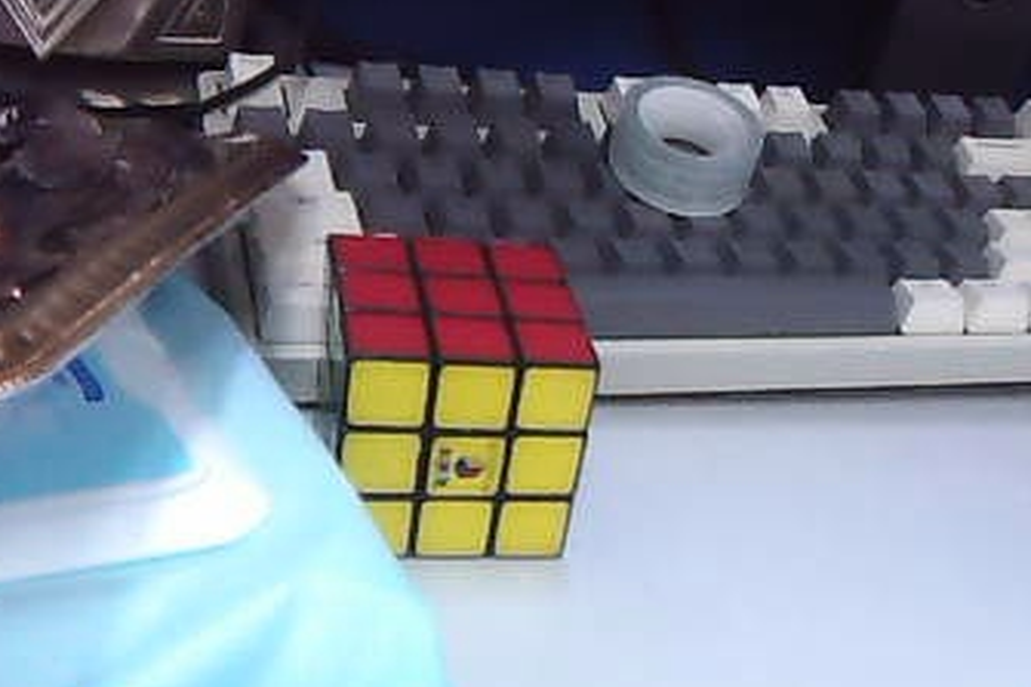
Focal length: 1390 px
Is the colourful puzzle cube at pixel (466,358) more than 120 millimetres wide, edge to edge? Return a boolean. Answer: false
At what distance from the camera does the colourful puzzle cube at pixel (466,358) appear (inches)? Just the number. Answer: 11.7
